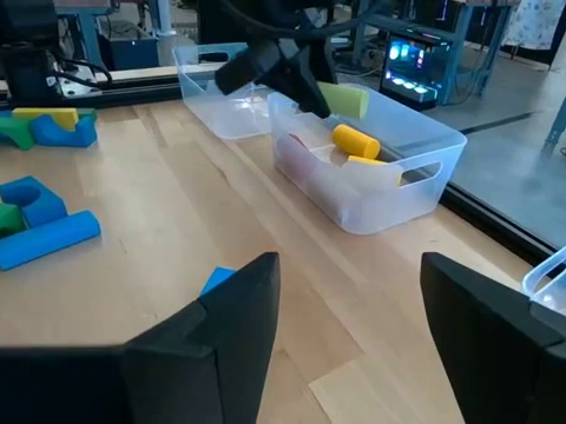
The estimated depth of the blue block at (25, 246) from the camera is 30.8 cm.
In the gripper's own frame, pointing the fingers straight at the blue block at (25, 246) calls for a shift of 24.4 cm left and 8.0 cm down.
